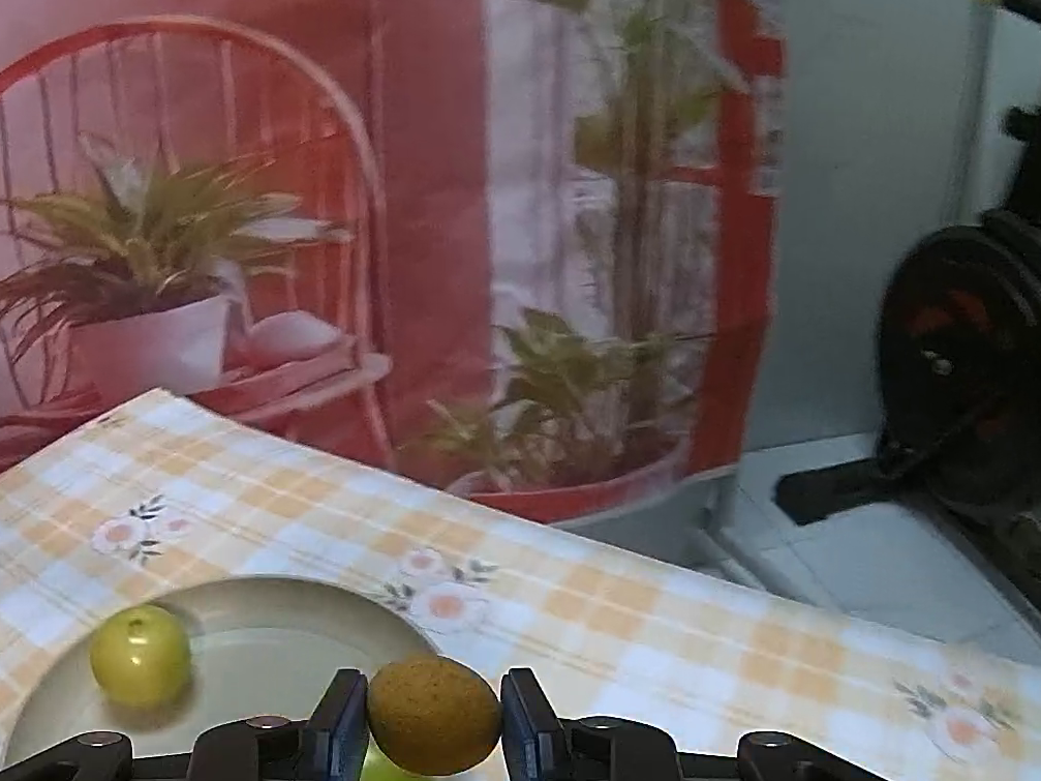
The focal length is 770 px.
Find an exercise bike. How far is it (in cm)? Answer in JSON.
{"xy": [1013, 370], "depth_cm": 90.4}
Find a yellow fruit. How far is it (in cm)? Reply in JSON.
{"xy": [432, 716], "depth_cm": 13.5}
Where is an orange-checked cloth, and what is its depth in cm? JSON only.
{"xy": [70, 558], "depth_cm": 43.6}
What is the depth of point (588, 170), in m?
0.71
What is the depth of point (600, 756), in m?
0.10
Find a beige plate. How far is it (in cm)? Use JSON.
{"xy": [272, 641], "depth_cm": 36.1}
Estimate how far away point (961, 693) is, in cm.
31.1
